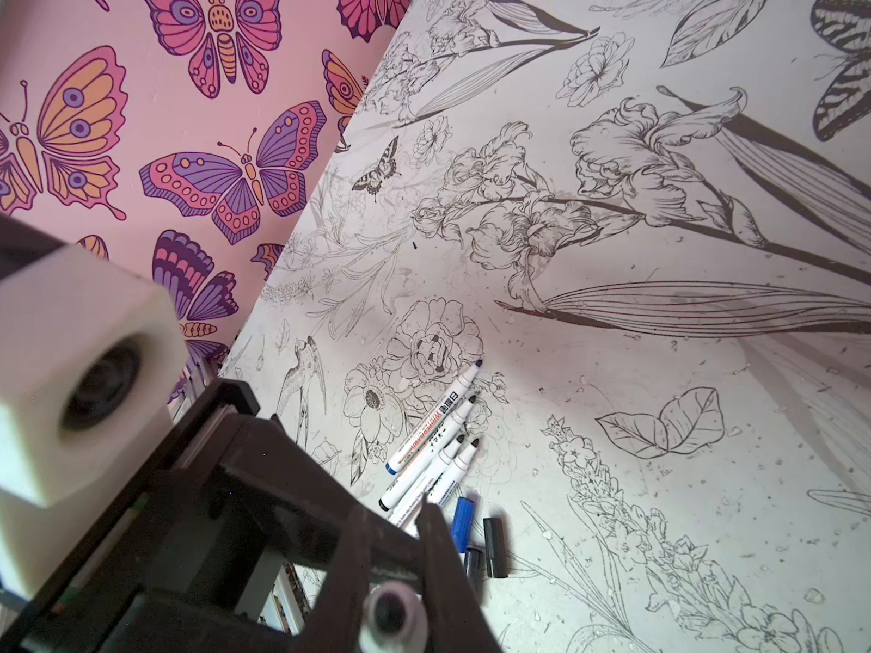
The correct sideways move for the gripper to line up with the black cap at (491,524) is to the right.
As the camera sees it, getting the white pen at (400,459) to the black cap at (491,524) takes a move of 64 mm to the right, 22 mm down and 62 mm back.
